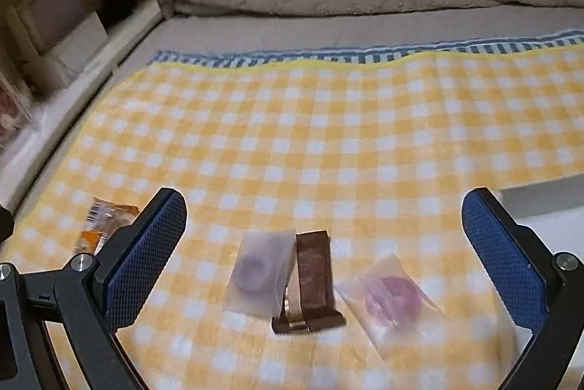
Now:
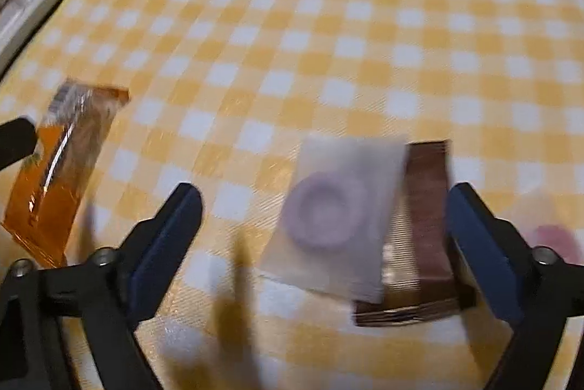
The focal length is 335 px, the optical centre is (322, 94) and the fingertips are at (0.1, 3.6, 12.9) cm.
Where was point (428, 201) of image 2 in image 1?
[311, 265]
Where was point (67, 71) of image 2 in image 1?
[91, 191]
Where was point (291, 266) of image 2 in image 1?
[238, 302]
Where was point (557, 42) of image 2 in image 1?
[422, 148]
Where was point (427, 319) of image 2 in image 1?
[316, 330]
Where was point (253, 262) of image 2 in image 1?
[218, 302]
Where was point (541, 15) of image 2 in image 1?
[413, 128]
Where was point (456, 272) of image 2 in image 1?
[328, 303]
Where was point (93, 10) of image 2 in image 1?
[101, 145]
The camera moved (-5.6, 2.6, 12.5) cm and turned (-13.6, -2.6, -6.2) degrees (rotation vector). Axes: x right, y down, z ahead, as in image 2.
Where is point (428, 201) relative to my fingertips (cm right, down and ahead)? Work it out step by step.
Match in image 1: (311, 265)
Lens distortion: too large to triangulate
Depth by eye ~ 14.0 cm
Right of the camera ~ 4.8 cm
Down from the camera ~ 4.8 cm
From the fingertips = (right, down, depth) - fingertips = (4.8, 4.8, 14.0) - (0.1, 3.6, 12.9) = (4.7, 1.2, 1.1) cm
Would the fingertips close on that exact spot? maybe
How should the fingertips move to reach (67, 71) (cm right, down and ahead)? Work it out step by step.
Match in image 1: (91, 191)
Lens distortion: too large to triangulate
Depth by eye ~ 21.2 cm
Right of the camera ~ -20.6 cm
Down from the camera ~ -1.9 cm
From the fingertips = (right, down, depth) - fingertips = (-20.6, -1.9, 21.2) - (0.1, 3.6, 12.9) = (-20.7, -5.5, 8.3) cm
Would the fingertips close on that exact spot? no
